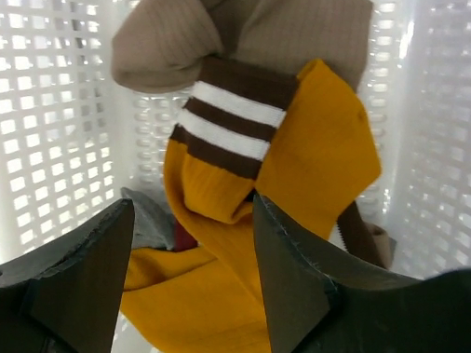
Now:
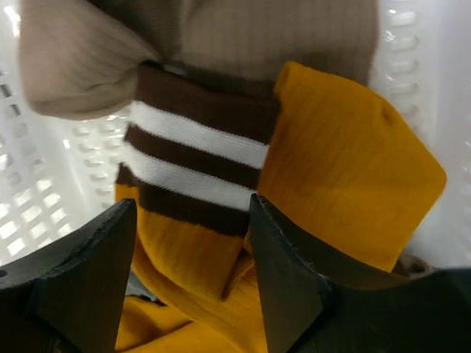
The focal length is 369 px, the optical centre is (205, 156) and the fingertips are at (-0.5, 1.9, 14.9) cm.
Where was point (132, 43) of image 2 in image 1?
[214, 36]
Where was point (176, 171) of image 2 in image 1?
[216, 129]
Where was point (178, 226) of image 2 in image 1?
[210, 169]
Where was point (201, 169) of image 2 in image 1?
[234, 128]
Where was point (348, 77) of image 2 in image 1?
[345, 80]
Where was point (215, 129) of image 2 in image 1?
[249, 99]
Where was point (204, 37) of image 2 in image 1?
[254, 44]
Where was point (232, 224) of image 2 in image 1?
[248, 170]
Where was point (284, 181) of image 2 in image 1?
[289, 142]
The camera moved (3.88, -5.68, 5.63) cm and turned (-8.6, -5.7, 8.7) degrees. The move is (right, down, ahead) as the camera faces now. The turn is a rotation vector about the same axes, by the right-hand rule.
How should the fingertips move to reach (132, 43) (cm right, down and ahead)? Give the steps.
Same point in image 1: (214, 36)
Lens distortion: small
Without the rotation = (214, 36) rotated by (8.6, 5.7, -8.7) degrees = (229, -32)
Shift in x = 229 - 132 = 97 px
Pixels from centre = 229 - 205 = 24 px
Depth = (focal length · move right - pixels from centre · move ahead) / shift = (369 · 3.88 - 24 · 5.63) / 97 = (1431.72 - 135.12) / 97 = 1296.6 / 97 = 13.4 cm
Right of the camera = (x - centre x) · depth / focal length = (132 - 205) · 13.4 / 369 = -2.7 cm
Down from the camera = (y - centre y) · depth / focal length = (43 - 156) · 13.4 / 369 = -4.1 cm
Offset = (right, down, depth) - fingertips = (-2.7, -4.1, 13.4) - (-0.5, 1.9, 14.9) = (-2.2, -6.0, -1.5) cm
Would the fingertips close on that exact spot? no
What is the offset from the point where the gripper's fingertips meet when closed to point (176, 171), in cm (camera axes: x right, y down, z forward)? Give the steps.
Same point in image 1: (216, 129)
Lens distortion: small
Without the rotation = (216, 129) rotated by (8.6, 5.7, -8.7) degrees = (245, 68)
Shift in y = 68 - 171 = -103 px
Pixels from centre = 68 - 156 = -88 px
Depth = (focal length · move down - pixels from centre · move ahead) / shift = (369 · (-5.68) - (-88) · 5.63) / (-103) = (-2095.92 - (-495.44)) / (-103) = -1600.48 / (-103) = 15.5 cm
Right of the camera = (x - centre x) · depth / focal length = (176 - 205) · 15.5 / 369 = -1.2 cm
Down from the camera = (y - centre y) · depth / focal length = (171 - 156) · 15.5 / 369 = 0.6 cm
Offset = (right, down, depth) - fingertips = (-1.2, 0.6, 15.5) - (-0.5, 1.9, 14.9) = (-0.7, -1.3, 0.6) cm
Would the fingertips close on that exact spot? maybe
